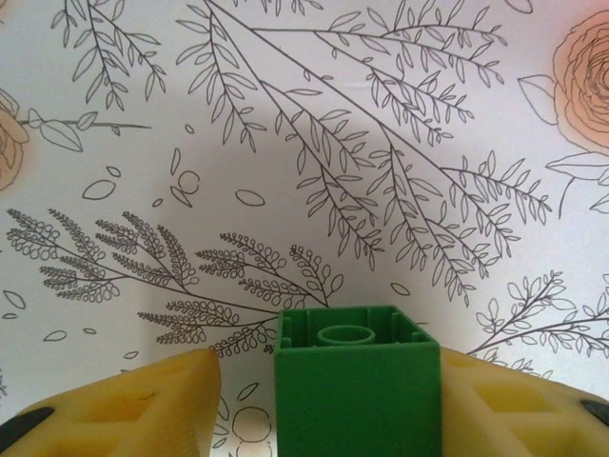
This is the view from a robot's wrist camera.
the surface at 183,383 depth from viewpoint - 7.3 cm
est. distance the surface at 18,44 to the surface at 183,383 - 9.6 cm
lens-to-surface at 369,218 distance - 10.0 cm
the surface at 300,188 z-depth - 9.9 cm
